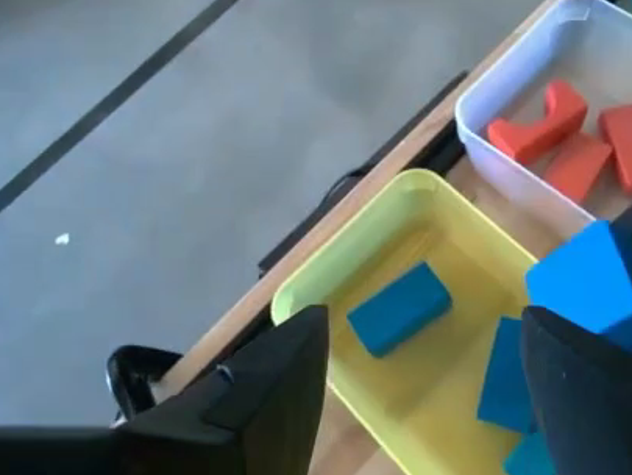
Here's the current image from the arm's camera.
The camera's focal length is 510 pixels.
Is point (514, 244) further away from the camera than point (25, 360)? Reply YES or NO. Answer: NO
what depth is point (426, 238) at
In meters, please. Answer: 0.34
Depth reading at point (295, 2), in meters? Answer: 1.66
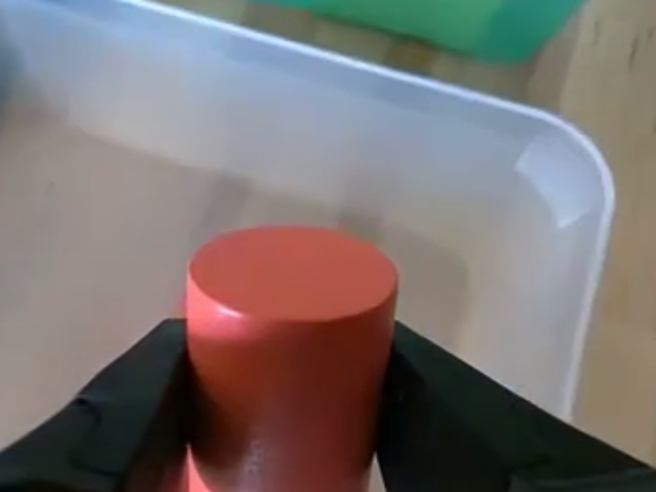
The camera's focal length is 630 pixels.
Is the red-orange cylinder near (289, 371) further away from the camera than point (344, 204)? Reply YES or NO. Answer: NO
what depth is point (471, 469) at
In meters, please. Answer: 0.07
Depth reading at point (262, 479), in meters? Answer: 0.09
